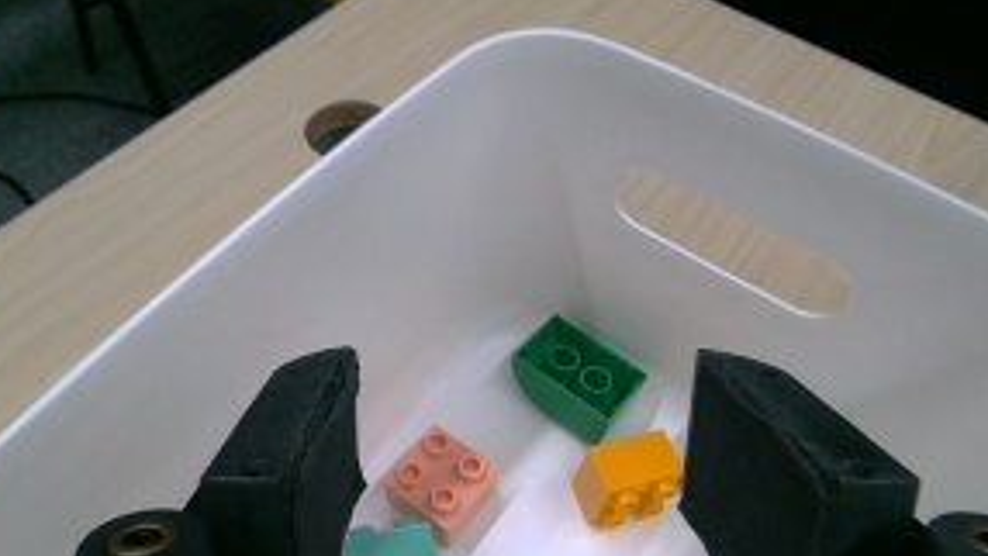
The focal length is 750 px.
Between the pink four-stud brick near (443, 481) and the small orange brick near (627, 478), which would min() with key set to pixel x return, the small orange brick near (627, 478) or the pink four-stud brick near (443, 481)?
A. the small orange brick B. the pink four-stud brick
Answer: B
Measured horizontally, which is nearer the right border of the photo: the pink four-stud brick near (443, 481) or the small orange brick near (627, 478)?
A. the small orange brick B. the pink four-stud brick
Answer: A
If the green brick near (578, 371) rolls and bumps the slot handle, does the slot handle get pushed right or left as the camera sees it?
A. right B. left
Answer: A
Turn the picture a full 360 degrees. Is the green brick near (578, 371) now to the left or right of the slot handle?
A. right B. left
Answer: B
